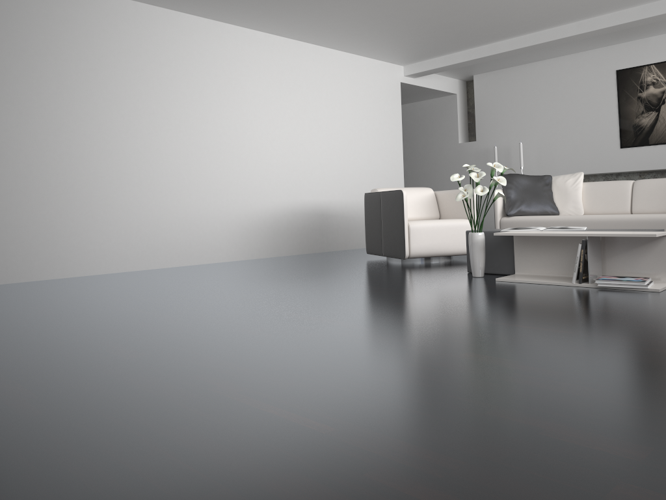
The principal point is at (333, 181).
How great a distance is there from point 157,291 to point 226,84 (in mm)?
2822

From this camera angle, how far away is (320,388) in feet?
5.28

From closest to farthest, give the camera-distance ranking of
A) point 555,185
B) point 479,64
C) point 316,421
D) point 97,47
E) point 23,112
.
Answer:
point 316,421 < point 23,112 < point 97,47 < point 555,185 < point 479,64

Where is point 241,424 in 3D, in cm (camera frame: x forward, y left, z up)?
(136, 22, -57)

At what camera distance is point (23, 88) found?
15.2ft

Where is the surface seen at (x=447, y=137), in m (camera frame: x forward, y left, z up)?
(9.15, -1.82, 0.69)

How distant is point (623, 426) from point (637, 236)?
2199 mm

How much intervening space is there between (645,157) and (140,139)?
5900 mm

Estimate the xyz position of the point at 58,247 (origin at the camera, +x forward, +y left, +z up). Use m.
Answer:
(4.75, 2.27, -0.55)

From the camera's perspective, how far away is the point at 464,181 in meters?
8.90

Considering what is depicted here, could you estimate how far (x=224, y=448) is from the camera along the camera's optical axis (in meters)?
1.22

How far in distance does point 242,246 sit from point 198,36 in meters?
2.20

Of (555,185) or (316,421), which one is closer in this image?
(316,421)

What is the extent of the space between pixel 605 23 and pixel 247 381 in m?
5.91

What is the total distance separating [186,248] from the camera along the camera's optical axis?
557 cm

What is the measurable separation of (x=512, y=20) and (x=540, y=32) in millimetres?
620

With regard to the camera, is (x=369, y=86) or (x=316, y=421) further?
(x=369, y=86)

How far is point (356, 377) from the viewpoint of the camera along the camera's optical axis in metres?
1.71

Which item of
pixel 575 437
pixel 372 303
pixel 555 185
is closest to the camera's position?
pixel 575 437

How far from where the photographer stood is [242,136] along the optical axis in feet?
20.1

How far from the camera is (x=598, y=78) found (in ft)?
24.5

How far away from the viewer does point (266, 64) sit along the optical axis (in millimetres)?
6389

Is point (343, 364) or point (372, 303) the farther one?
point (372, 303)
